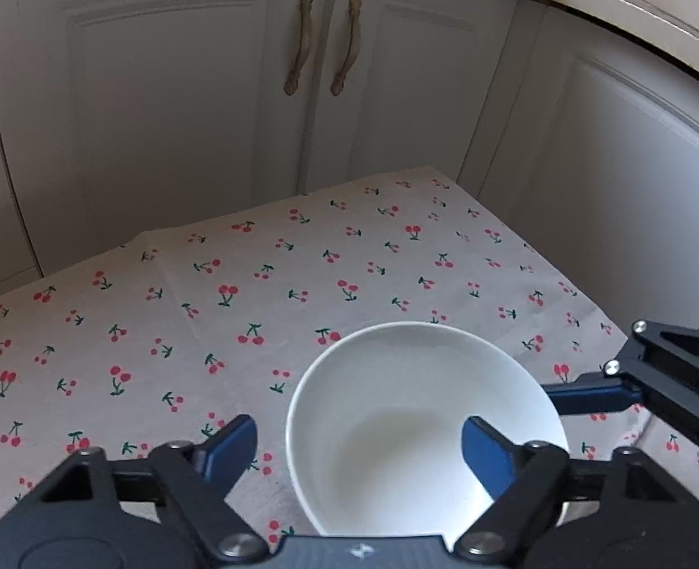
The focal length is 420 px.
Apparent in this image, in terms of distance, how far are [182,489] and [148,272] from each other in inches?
7.92

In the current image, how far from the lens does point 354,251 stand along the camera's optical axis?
11.51 inches

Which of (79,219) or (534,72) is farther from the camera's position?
(534,72)

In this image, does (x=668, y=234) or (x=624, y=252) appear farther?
(x=624, y=252)

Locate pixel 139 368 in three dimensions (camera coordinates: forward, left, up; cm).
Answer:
(19.8, 11.2, -4.2)

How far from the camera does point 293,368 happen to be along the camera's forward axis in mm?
215

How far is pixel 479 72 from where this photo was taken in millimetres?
644

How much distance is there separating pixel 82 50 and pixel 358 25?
0.321 meters

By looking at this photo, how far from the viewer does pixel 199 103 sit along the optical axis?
423 millimetres

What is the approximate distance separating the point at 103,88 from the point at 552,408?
461mm

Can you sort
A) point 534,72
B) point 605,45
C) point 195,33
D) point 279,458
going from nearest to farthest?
1. point 279,458
2. point 195,33
3. point 605,45
4. point 534,72

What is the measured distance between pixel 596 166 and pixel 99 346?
2.311 ft

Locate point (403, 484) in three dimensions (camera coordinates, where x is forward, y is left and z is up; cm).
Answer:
(15.8, -2.2, -8.3)

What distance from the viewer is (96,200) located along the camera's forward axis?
411 mm

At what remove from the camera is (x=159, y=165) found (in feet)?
1.449

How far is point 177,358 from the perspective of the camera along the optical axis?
206mm

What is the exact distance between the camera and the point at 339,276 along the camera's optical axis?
10.71 inches
